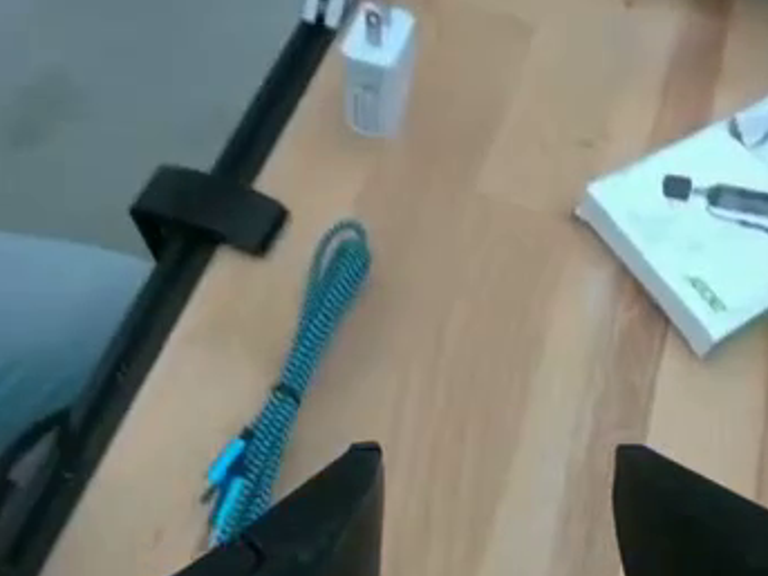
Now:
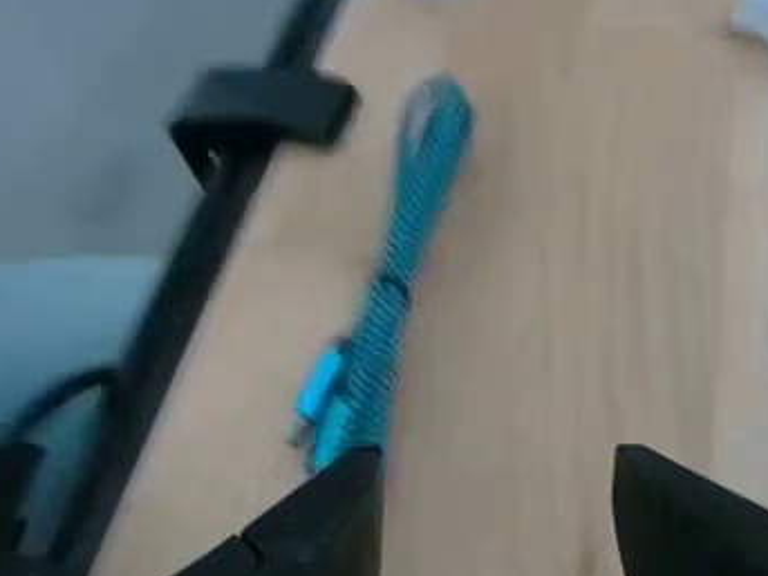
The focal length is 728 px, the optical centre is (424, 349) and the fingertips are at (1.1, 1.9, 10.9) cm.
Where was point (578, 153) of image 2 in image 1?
[443, 302]
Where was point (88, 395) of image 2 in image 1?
[48, 437]
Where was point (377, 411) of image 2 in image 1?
[265, 490]
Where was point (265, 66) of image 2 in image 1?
[215, 177]
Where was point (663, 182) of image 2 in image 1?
[499, 336]
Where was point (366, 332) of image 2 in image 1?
[263, 425]
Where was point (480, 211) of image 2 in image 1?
[361, 340]
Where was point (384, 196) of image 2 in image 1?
[293, 311]
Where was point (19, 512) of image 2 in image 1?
out of view
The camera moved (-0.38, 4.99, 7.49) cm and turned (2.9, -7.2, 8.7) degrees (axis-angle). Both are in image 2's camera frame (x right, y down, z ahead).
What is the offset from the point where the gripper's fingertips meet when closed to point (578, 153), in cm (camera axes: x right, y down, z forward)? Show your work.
Same point in image 1: (443, 302)
Lens distortion: small
Without the rotation = (443, 302) rotated by (-2.9, 7.2, -8.7) degrees = (530, 329)
Disparity in y = 329 - 153 = 176 px
Pixels from centre = 329 - 349 = -20 px
Depth = (focal length * move down - pixels from centre * move ahead) / disparity = (728 * 4.99 - (-20) * 7.49) / 176 = (3632.72 - (-149.8)) / 176 = 3782.52 / 176 = 21.5 cm
Right of the camera = (x - centre x) * depth / focal length = (578 - 424) * 21.5 / 728 = 4.5 cm
Down from the camera = (y - centre y) * depth / focal length = (153 - 349) * 21.5 / 728 = -5.8 cm
From the fingertips = (right, down, depth) - fingertips = (4.5, -5.8, 21.5) - (1.1, 1.9, 10.9) = (3.4, -7.7, 10.6) cm
If I closed now, would that point be between the fingertips? no
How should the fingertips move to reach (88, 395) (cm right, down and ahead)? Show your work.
Same point in image 1: (48, 437)
Lens distortion: small
Without the rotation = (48, 437) rotated by (-2.9, 7.2, -8.7) degrees = (173, 516)
Disparity in y = 516 - 395 = 121 px
Pixels from centre = 516 - 349 = 167 px
Depth = (focal length * move down - pixels from centre * move ahead) / disparity = (728 * 4.99 - 167 * 7.49) / 121 = (3632.72 - 1250.83) / 121 = 2381.89 / 121 = 19.7 cm
Right of the camera = (x - centre x) * depth / focal length = (88 - 424) * 19.7 / 728 = -9.1 cm
Down from the camera = (y - centre y) * depth / focal length = (395 - 349) * 19.7 / 728 = 1.2 cm
From the fingertips = (right, down, depth) - fingertips = (-9.1, 1.2, 19.7) - (1.1, 1.9, 10.9) = (-10.2, -0.7, 8.8) cm
If I closed now, would that point be between the fingertips? no
